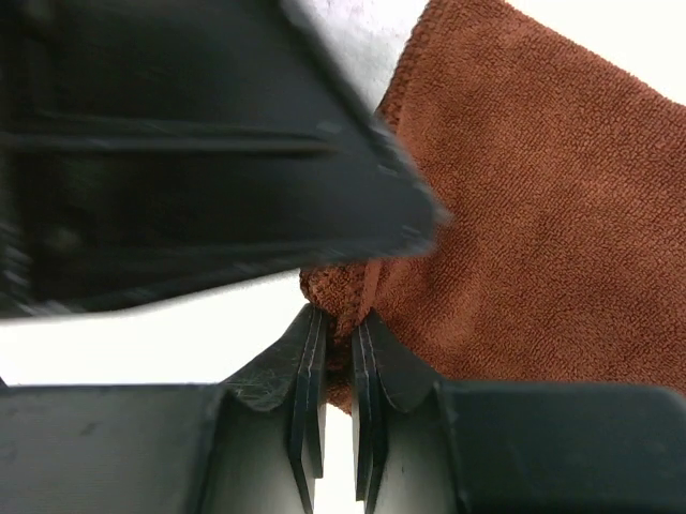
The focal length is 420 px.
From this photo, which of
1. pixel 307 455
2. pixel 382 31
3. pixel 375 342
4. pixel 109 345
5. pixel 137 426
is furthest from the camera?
pixel 109 345

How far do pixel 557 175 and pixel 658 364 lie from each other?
0.065 m

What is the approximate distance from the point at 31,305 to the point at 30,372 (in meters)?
0.245

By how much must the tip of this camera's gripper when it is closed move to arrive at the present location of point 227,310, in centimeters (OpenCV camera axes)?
(-5.0, 0.7, 4.8)

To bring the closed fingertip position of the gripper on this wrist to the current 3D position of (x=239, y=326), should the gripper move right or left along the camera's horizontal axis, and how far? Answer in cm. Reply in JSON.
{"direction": "left", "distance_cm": 4.4}

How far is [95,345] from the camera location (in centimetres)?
23.0

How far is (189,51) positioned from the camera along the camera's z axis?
69 millimetres

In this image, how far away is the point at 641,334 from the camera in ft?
0.419

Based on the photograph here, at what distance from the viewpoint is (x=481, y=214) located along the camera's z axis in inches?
5.45

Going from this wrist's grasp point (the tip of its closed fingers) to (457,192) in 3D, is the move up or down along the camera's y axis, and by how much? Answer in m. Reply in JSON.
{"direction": "up", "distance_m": 0.040}

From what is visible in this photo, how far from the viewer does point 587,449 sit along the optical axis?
30 mm

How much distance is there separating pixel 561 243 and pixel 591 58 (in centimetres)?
5.7

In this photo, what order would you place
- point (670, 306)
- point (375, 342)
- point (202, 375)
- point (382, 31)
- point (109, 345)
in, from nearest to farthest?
1. point (375, 342)
2. point (670, 306)
3. point (382, 31)
4. point (202, 375)
5. point (109, 345)

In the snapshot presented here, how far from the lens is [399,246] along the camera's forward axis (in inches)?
3.63

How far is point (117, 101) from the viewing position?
0.066 meters

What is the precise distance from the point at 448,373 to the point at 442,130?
0.083 meters

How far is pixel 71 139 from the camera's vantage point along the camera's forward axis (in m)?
0.064

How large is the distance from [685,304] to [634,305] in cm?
1.3

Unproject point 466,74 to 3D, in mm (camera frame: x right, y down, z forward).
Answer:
(41, -59, 136)

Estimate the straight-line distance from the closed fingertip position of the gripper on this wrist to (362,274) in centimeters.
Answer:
2.6

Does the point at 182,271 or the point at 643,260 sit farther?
the point at 643,260

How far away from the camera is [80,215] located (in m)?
0.067

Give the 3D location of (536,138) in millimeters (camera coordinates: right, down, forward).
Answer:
(62, -37, 133)

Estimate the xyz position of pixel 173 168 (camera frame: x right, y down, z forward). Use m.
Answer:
(-0.028, -0.015, 0.071)

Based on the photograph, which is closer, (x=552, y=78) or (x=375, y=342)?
(x=375, y=342)
